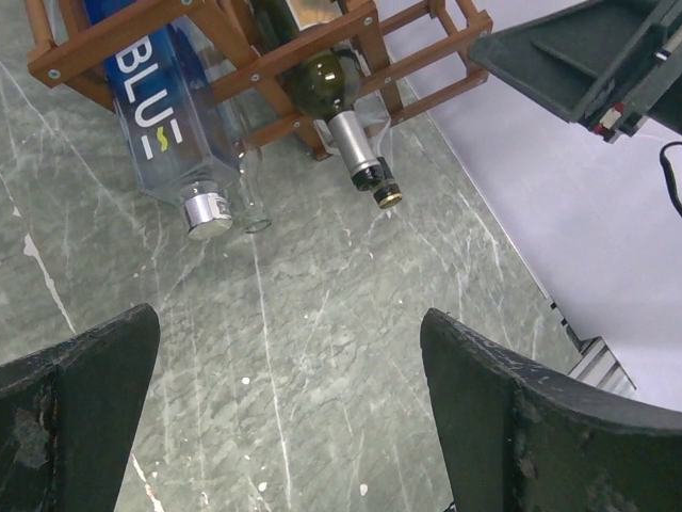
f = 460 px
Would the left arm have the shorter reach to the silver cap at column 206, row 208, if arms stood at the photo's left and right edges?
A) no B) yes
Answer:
B) yes
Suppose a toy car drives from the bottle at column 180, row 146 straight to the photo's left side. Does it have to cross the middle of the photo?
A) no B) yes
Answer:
A) no
